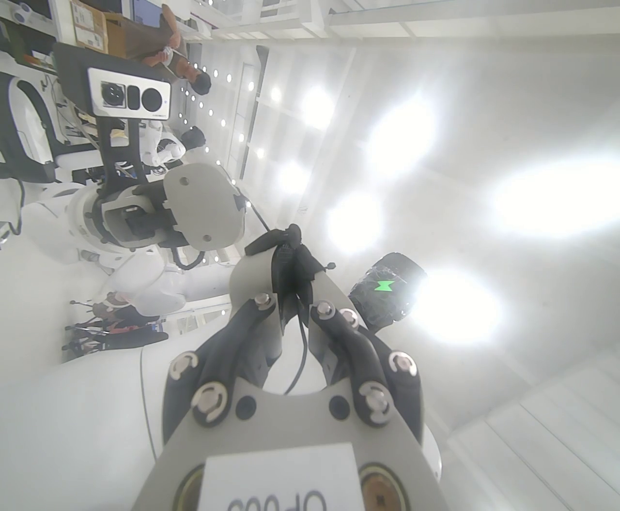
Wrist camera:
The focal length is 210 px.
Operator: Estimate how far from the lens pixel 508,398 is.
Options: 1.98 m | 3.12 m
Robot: 1.98 m
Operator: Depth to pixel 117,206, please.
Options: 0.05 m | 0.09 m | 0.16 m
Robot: 0.16 m
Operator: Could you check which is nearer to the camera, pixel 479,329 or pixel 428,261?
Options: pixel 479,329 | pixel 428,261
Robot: pixel 479,329
